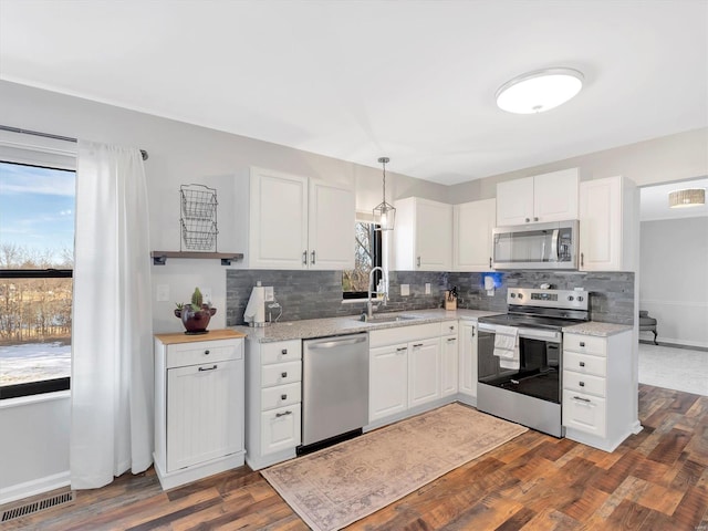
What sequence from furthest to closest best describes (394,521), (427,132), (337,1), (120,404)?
(427,132) → (120,404) → (394,521) → (337,1)

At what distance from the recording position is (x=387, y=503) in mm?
2225

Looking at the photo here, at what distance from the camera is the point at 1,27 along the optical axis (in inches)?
69.4

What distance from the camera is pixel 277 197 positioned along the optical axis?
9.80ft

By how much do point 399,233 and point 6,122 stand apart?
3.20 meters

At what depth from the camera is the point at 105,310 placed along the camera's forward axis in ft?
8.00

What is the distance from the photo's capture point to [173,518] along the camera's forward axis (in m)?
2.08

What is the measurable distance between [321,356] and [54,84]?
2.41 meters

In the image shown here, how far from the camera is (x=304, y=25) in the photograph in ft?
5.67

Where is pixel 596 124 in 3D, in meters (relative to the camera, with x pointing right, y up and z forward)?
(1.78, 1.03, 2.81)

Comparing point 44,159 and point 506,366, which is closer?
point 44,159

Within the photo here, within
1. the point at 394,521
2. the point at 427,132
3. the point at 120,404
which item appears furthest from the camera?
the point at 427,132

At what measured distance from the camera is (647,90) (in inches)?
90.0

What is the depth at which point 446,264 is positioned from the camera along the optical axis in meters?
4.30

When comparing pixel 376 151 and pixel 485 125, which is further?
pixel 376 151

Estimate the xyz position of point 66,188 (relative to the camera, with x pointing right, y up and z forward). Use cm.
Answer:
(-189, 51, 253)

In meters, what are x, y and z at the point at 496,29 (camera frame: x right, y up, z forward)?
(0.64, 1.07, 1.74)

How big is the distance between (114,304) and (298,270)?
1386 millimetres

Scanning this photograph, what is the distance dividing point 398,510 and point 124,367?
1.92 m

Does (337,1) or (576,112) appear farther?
(576,112)

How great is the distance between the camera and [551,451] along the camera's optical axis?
2881 millimetres

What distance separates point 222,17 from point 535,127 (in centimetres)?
231

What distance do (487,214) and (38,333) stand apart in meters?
3.91
